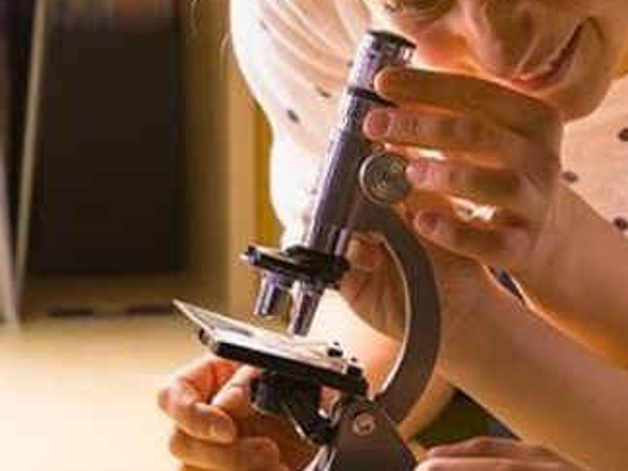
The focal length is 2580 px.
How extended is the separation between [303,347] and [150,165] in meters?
0.97

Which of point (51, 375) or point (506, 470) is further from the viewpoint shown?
point (51, 375)

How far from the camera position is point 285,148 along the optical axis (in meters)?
2.03

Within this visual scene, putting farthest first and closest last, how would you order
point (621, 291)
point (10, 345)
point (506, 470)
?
point (10, 345) → point (621, 291) → point (506, 470)

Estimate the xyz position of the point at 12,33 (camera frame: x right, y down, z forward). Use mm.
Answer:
(-294, -197, 2518)

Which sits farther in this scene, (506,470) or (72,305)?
(72,305)

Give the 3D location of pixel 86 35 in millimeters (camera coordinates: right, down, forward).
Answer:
(-216, -189, 2443)

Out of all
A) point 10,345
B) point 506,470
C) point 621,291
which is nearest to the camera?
point 506,470

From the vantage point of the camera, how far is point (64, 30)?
244cm

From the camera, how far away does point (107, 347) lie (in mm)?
2223

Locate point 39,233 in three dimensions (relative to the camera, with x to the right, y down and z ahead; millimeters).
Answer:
(-263, -2, 2481)

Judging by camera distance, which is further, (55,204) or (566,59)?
(55,204)

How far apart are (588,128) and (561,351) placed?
0.30m

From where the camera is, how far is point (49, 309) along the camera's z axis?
7.83 feet

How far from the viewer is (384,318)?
170 centimetres

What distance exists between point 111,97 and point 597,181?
2.08 feet

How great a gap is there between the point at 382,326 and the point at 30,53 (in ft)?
3.01

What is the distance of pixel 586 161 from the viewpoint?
1.98 meters

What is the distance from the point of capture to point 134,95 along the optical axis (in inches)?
97.0

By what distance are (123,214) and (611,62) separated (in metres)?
0.91

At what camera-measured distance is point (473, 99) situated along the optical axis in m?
1.60

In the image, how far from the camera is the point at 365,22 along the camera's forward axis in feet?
6.23

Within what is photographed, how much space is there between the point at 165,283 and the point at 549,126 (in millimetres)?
910
